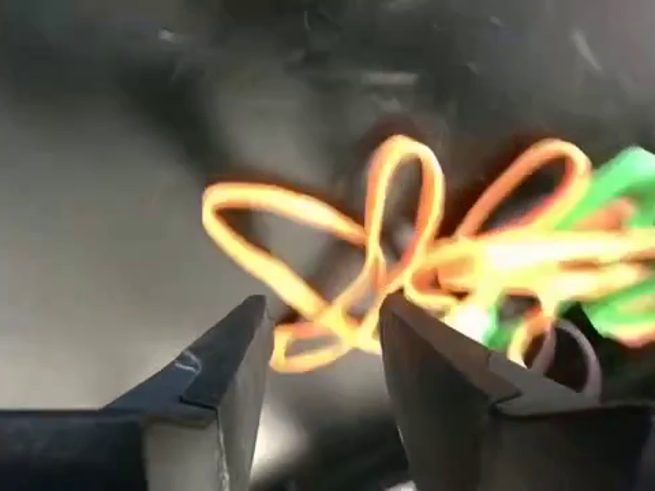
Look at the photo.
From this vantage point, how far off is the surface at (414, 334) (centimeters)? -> 8.4 centimeters
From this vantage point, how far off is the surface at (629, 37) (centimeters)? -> 9.9 centimeters
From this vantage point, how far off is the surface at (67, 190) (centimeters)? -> 9.6 centimeters
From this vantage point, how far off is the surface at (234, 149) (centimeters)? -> 9.8 centimeters
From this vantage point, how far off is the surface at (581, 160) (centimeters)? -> 11.6 centimeters
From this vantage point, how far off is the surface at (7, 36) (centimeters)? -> 7.5 centimeters
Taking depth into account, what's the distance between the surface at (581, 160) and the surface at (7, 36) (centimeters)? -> 12.9 centimeters
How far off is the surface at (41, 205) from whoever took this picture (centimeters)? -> 9.8 centimeters
